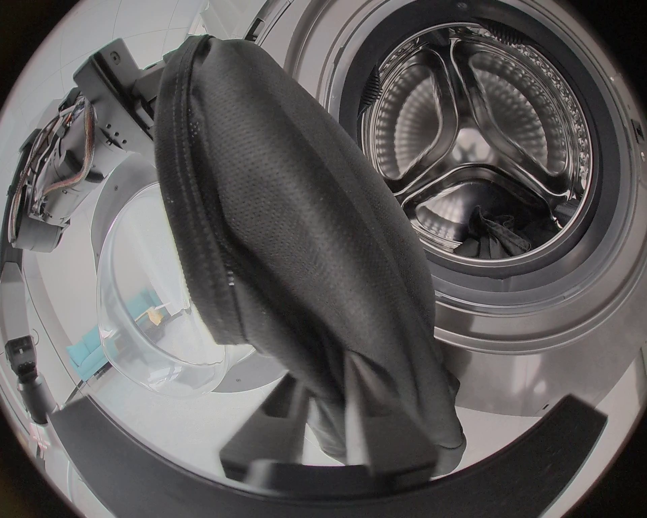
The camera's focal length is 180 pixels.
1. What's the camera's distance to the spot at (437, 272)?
Its depth is about 0.194 m.
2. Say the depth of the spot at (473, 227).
It's roughly 0.284 m from the lens.
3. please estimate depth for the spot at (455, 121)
Depth: 0.242 m.
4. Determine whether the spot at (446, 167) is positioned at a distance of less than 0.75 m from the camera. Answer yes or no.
Yes.
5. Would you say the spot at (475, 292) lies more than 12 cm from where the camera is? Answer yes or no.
Yes.
